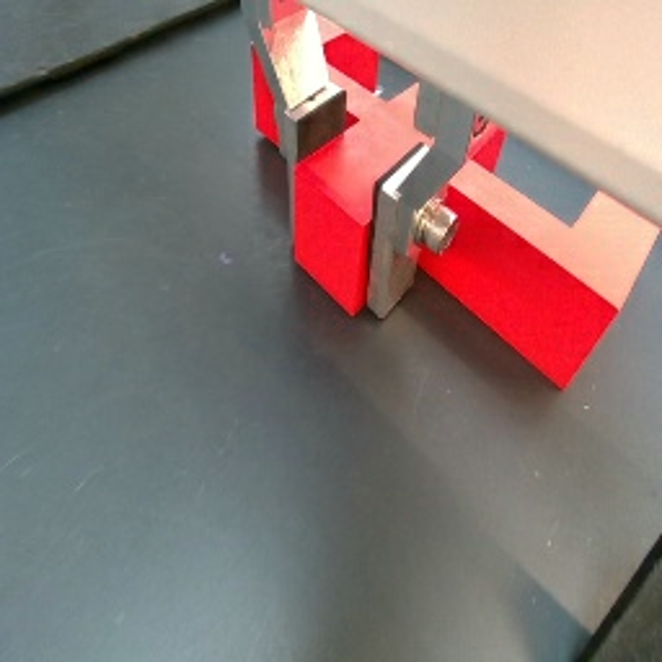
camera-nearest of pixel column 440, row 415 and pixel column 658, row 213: Pixel column 658, row 213.
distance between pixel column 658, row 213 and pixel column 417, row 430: 75 mm.
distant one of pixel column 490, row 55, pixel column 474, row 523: Pixel column 474, row 523.
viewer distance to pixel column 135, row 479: 110 mm.
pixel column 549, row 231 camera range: 127 mm.
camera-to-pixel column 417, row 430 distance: 121 mm.
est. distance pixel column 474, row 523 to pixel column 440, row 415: 26 mm.
